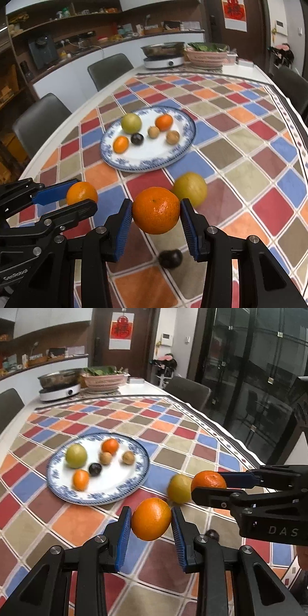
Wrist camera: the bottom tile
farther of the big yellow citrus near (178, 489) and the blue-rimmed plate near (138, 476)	The blue-rimmed plate.
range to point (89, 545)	6 cm.
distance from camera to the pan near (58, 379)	57 cm.
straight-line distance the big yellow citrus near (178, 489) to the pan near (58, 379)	77 cm.
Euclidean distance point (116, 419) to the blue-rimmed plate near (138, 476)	29 cm.
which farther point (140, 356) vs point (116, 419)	Point (140, 356).
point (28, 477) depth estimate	25 cm.
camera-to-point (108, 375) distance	77 cm.
